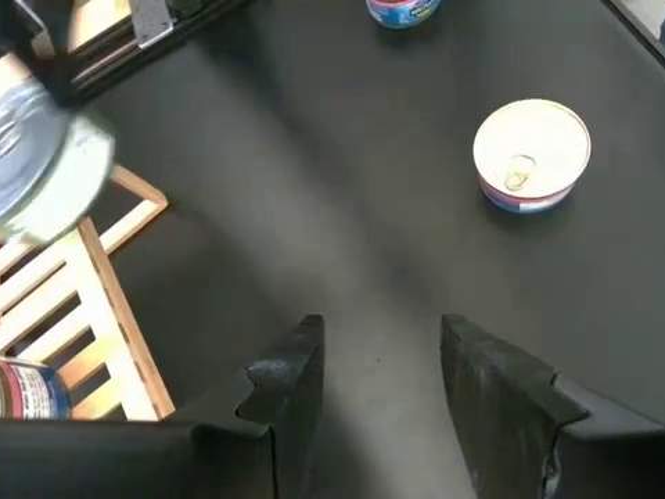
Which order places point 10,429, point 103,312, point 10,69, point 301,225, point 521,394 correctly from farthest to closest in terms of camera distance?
point 10,69
point 301,225
point 103,312
point 521,394
point 10,429

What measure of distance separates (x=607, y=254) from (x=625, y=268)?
0.016 metres

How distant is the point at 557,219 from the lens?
1.192 feet

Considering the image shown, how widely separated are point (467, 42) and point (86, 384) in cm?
43.7

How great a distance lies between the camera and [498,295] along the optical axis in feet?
1.184

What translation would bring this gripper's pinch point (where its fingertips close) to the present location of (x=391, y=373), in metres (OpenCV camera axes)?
(0.036, 0.083, 0.261)

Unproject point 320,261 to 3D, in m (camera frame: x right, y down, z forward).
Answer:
(-0.011, 0.011, 0.421)

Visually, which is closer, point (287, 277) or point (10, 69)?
point (287, 277)

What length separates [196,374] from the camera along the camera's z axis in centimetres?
42.9

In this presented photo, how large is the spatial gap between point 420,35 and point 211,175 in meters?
0.265

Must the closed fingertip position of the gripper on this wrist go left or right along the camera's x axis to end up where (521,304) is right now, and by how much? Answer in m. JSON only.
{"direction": "right", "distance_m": 0.138}

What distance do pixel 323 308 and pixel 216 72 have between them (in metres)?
0.320

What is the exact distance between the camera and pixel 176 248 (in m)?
0.479

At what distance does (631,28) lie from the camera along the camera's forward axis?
38.9 cm

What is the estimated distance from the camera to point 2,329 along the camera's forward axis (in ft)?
0.949

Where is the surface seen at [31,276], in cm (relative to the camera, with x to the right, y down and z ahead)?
(-19.6, 1.8, 29.5)

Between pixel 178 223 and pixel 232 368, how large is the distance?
6.72 inches

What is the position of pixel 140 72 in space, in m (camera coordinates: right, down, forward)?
(-0.244, -0.225, 0.578)

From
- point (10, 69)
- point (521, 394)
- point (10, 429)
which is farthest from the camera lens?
point (10, 69)

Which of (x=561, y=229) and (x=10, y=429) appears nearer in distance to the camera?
(x=10, y=429)

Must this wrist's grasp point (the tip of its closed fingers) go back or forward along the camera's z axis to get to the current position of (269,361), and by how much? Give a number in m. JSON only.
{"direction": "back", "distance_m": 0.032}

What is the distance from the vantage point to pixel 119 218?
517 millimetres

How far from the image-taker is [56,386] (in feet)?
0.833

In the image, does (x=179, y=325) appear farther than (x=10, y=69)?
No

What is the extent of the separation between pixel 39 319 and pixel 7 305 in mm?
34

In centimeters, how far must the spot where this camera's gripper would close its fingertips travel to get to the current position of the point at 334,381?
29.1

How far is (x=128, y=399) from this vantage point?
245mm
